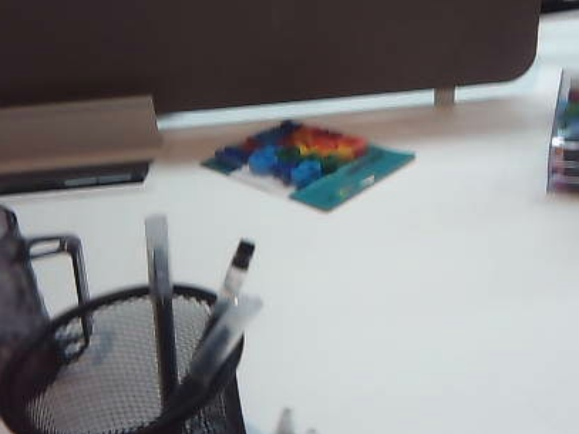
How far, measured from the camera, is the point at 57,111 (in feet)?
2.296

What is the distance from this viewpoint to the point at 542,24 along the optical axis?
3.282 ft

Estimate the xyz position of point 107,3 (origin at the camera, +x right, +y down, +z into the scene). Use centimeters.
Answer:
(-18.4, -21.7, 67.9)

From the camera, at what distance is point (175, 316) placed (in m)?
0.298

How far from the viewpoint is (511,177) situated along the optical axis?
55.8cm

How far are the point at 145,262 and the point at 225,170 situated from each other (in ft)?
0.509

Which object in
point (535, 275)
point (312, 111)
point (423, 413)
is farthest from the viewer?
point (312, 111)

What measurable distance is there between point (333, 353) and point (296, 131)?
338 mm

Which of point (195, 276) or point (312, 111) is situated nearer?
point (195, 276)

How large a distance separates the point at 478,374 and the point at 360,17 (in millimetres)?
444

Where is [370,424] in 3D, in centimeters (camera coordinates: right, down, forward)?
(4.2, 10.8, 33.7)

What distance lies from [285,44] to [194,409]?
0.530 meters

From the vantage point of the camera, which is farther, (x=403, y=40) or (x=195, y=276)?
(x=403, y=40)

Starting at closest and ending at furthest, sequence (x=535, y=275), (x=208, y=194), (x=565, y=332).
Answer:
(x=565, y=332) < (x=535, y=275) < (x=208, y=194)

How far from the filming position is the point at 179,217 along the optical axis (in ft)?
1.861

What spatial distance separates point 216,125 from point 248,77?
7.1cm

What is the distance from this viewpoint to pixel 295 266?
47.8cm

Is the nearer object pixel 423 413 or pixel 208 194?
pixel 423 413

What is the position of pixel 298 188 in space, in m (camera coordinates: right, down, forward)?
(0.008, -0.026, 0.586)

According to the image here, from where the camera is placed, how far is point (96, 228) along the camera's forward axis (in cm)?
56.7

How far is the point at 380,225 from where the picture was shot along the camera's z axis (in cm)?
51.4

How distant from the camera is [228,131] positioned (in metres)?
0.734

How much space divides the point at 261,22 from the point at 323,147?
159 mm
